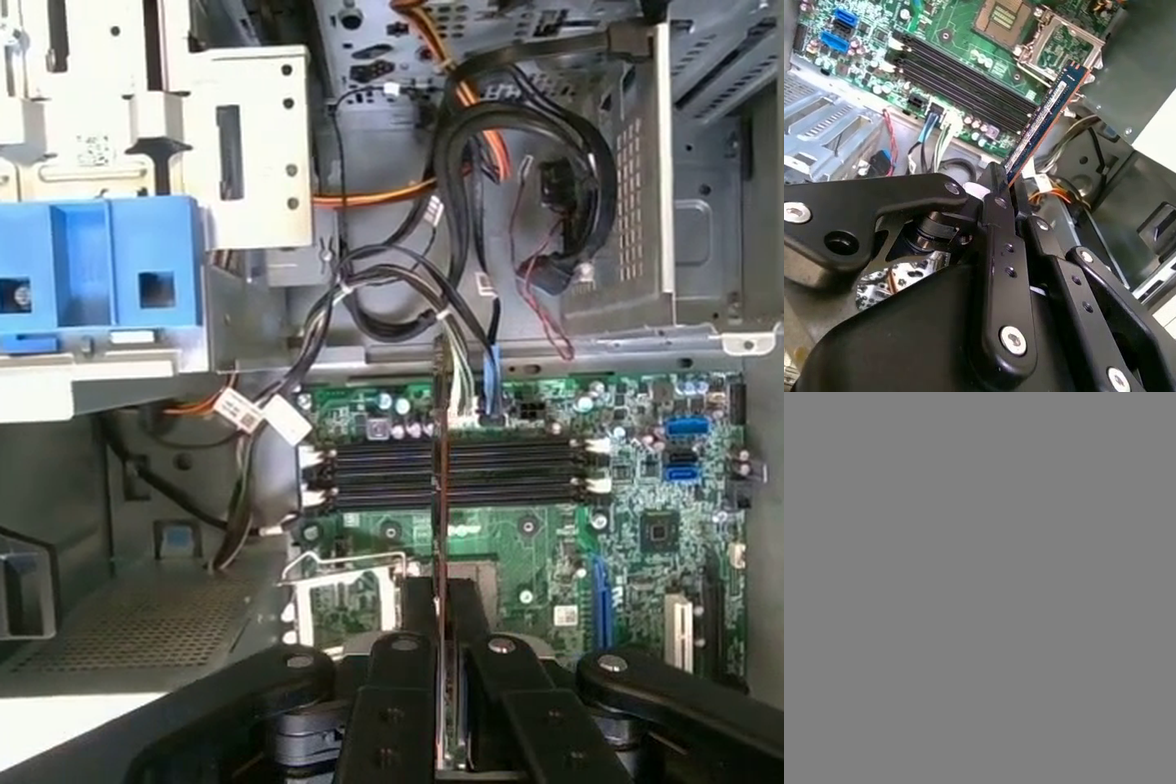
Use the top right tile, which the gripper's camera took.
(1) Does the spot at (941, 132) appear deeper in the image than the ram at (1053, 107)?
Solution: Yes.
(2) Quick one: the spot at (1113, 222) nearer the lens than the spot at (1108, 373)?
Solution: No.
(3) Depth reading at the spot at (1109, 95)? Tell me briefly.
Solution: Its depth is about 9.8 inches.
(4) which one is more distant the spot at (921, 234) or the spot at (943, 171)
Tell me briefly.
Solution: The spot at (943, 171) lies farther out.
